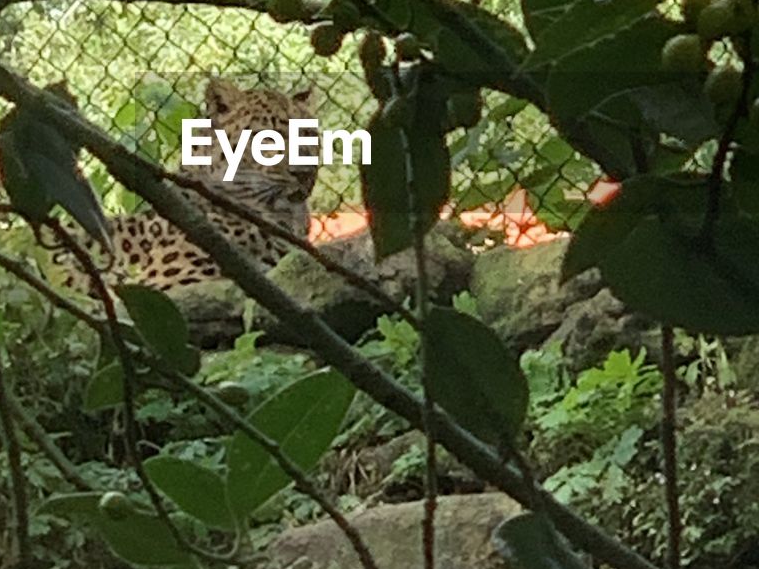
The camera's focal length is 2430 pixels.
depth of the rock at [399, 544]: 4.39 metres
